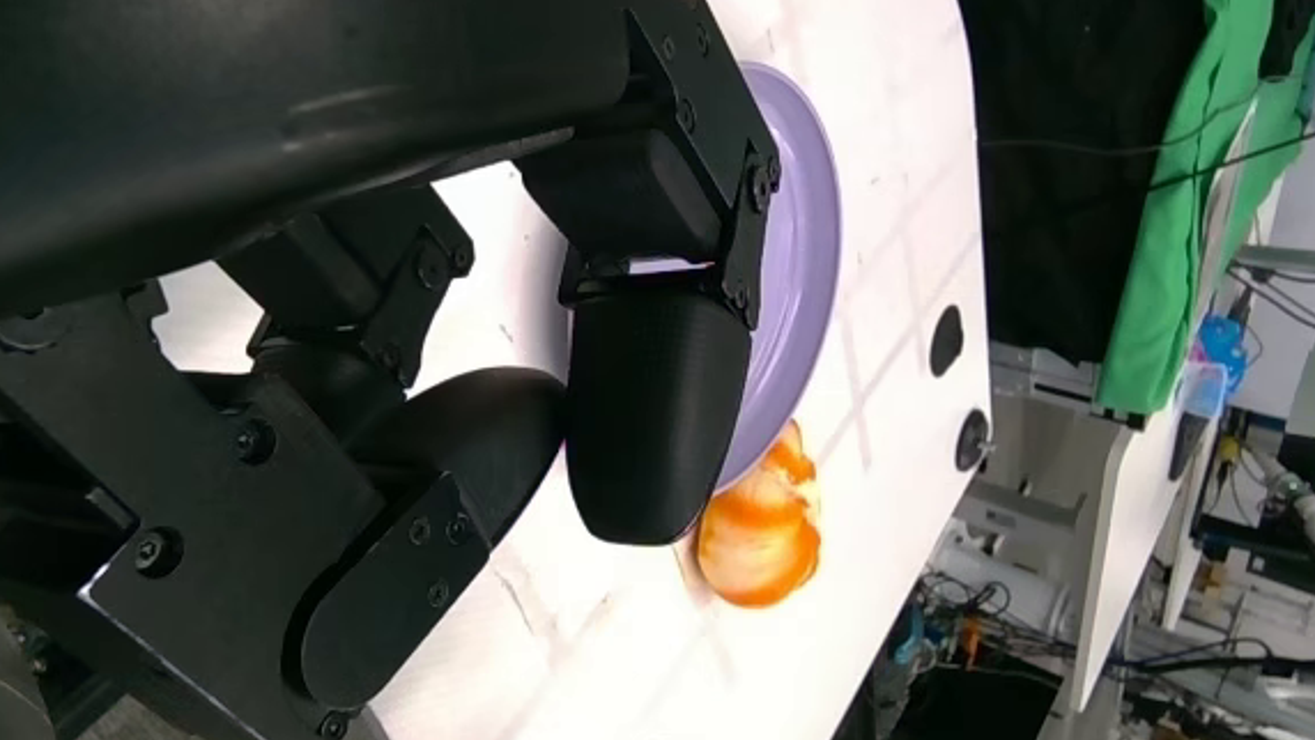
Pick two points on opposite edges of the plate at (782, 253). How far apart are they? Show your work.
Actual size ≈ 17.0 cm
Opposite edges: (775, 431), (796, 85)
Size in pixels = sqrt((796 - 775)^2 + (431 - 85)^2) = 347 px
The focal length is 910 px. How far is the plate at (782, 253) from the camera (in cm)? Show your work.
Distance = focal length * actual size / size in pixels = 910 * 17.0 / 347 = 44.6 cm
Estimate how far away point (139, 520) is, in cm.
7.7
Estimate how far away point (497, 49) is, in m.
0.078
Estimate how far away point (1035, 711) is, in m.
2.523
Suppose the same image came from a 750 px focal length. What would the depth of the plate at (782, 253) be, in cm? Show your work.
Distance = focal length * actual size / size in pixels = 750 * 17.0 / 347 = 36.7 cm
